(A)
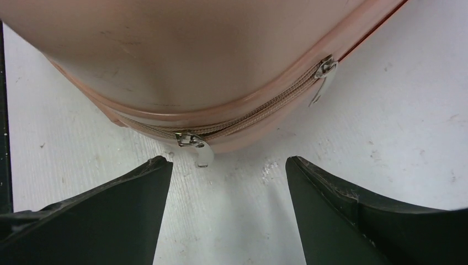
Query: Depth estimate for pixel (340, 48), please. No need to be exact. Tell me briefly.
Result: Approximately 14 cm.
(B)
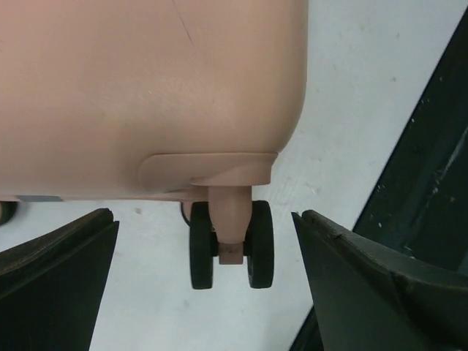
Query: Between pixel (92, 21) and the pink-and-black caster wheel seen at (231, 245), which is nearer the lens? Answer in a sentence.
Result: Pixel (92, 21) is closer.
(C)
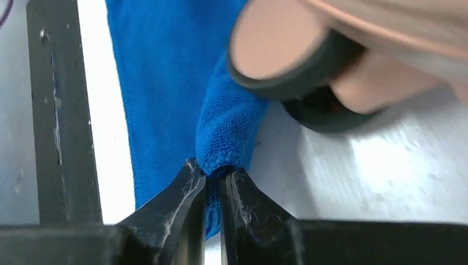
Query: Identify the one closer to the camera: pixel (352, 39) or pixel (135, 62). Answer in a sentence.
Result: Pixel (352, 39) is closest.
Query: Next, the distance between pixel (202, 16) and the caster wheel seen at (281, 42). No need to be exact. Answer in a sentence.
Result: It's about 10 cm.
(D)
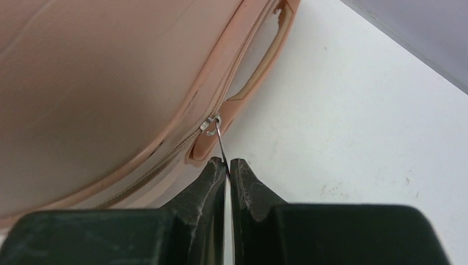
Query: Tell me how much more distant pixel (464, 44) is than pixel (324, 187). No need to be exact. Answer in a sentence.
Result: It's 8 cm deeper.
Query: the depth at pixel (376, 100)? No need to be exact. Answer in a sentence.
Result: It's about 31 cm away.
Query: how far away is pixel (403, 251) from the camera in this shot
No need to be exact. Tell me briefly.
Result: 3 cm, roughly.
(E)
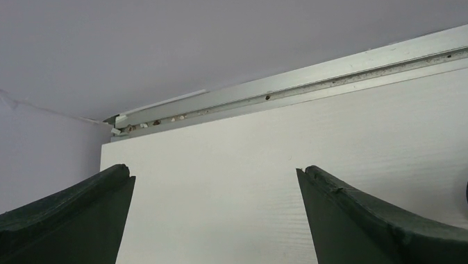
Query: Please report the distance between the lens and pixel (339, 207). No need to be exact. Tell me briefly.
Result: About 10 cm from the camera.
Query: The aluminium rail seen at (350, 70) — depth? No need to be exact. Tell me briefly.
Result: Roughly 31 cm.
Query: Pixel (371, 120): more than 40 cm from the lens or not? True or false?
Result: false
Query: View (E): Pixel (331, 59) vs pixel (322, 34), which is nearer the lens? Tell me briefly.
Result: Pixel (322, 34).
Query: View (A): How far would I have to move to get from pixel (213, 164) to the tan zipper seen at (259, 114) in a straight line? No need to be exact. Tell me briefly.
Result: Estimated: 12 cm.
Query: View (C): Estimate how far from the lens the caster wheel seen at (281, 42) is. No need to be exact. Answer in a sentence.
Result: The depth is 12 cm.
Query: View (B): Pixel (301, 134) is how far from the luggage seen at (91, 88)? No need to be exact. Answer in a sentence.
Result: It's about 27 cm.
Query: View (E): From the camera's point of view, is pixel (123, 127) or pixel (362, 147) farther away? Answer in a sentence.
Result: It would be pixel (123, 127).
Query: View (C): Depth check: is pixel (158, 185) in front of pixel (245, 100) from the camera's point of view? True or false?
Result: false
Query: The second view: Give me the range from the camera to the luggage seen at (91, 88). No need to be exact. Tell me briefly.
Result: Estimated at 15 cm.
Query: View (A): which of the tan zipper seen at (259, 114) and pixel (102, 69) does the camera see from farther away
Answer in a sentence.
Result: It would be the tan zipper seen at (259, 114).
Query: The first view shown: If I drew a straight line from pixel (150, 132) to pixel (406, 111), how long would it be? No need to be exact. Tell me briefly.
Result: Straight line: 25 cm.
